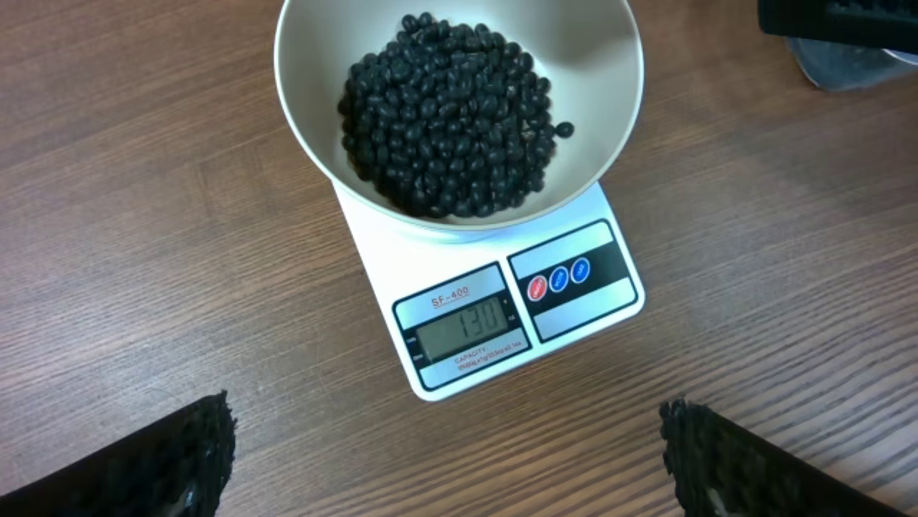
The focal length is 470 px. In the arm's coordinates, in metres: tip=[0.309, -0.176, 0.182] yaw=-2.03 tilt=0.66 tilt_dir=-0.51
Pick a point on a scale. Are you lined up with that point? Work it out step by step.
Scale: at (489, 300)
Where the gripper would land, going straight down: (444, 380)
Error right in the picture ≈ 0.025 m
Error up in the picture ≈ 0.046 m
Picture right, in the arm's axes = (cos(yaw), sin(yaw)) = (cos(-2.03), sin(-2.03)) = (-0.443, -0.896)
Picture up, in the arm's axes = (-sin(yaw), cos(yaw)) = (0.896, -0.443)
Move = error right × picture right + error up × picture up = 0.025 × (-0.443, -0.896) + 0.046 × (0.896, -0.443) = (0.030, -0.043) m
New position = tip + move = (0.309, -0.176) + (0.030, -0.043) = (0.339, -0.219) m
Length of the move = √(0.030² + (-0.043)²) = 0.052 m
Lined up (within 0.02 m)? 0.052 ≥ 0.02, so no
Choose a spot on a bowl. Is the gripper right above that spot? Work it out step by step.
Bowl: at (578, 36)
Where the gripper would land, going straight down: (444, 380)
Error right in the picture ≈ 0.068 m
Error up in the picture ≈ 0.184 m
Picture right, in the arm's axes = (cos(yaw), sin(yaw)) = (cos(-2.03), sin(-2.03)) = (-0.443, -0.896)
Picture up, in the arm's axes = (-sin(yaw), cos(yaw)) = (0.896, -0.443)
Move = error right × picture right + error up × picture up = 0.068 × (-0.443, -0.896) + 0.184 × (0.896, -0.443) = (0.135, -0.142) m
New position = tip + move = (0.309, -0.176) + (0.135, -0.142) = (0.444, -0.318) m
Length of the move = √(0.135² + (-0.142)²) = 0.196 m
Lined up (within 0.02 m)? 0.196 ≥ 0.02, so no
